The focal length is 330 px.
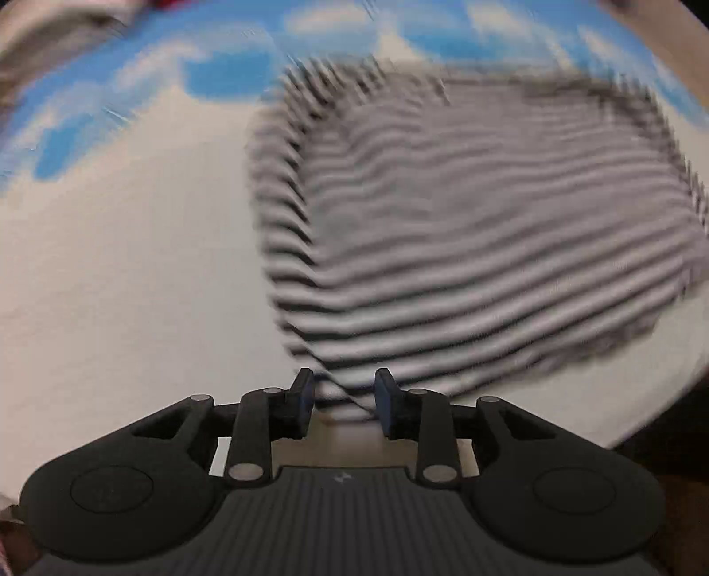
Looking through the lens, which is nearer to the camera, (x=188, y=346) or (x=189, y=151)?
(x=188, y=346)

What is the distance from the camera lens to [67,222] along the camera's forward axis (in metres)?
0.251

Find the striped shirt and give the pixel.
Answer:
(488, 231)

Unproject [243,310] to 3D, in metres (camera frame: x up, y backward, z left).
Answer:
(-0.009, -0.207, 0.067)

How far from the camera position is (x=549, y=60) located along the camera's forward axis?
0.324 m

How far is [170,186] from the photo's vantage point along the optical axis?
0.828 ft

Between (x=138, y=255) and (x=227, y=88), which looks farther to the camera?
(x=227, y=88)

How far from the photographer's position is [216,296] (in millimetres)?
213

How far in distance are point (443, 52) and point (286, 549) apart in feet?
1.520

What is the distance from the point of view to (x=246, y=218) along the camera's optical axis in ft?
0.764

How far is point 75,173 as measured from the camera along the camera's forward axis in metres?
0.277

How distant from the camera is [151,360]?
19.9 centimetres

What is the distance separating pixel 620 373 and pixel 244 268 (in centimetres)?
27.2

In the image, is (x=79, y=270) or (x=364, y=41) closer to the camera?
(x=79, y=270)

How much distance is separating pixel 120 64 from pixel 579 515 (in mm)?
731

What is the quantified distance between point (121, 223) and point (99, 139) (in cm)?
17.8

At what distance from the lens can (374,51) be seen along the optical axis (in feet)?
1.040

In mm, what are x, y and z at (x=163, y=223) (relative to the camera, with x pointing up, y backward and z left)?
(62, -239, 152)
